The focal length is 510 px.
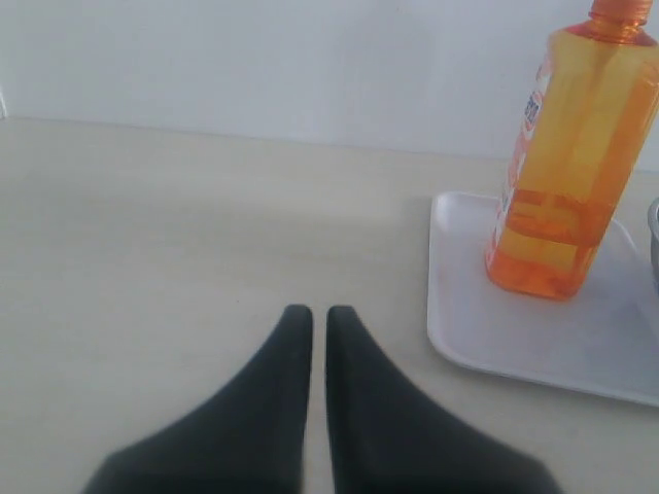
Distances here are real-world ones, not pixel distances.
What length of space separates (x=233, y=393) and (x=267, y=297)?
33.0 cm

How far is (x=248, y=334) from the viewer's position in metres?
0.368

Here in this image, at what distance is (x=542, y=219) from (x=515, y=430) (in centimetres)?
15.2

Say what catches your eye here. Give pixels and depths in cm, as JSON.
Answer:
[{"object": "white tray", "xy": [484, 330], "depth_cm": 38.6}, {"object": "orange soap bottle", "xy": [577, 154], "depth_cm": 34.2}]

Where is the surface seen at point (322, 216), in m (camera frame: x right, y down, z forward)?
(-0.005, -0.007, 0.516)

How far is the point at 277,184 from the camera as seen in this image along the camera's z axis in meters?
0.567

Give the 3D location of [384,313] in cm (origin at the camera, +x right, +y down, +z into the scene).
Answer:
(4.5, 7.0, 39.7)

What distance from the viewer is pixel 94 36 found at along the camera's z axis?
60.7cm

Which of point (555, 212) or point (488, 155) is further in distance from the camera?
point (488, 155)

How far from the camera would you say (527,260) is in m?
0.403

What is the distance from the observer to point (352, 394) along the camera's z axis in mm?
74

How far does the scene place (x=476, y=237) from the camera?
19.63 inches

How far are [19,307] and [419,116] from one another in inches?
19.03

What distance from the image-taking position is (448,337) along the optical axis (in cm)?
37.9

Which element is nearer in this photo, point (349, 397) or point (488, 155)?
point (349, 397)

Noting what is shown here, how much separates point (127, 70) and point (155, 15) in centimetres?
8.0

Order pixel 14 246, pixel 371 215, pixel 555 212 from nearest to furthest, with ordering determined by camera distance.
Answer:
pixel 555 212
pixel 14 246
pixel 371 215

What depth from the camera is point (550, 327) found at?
0.395 metres
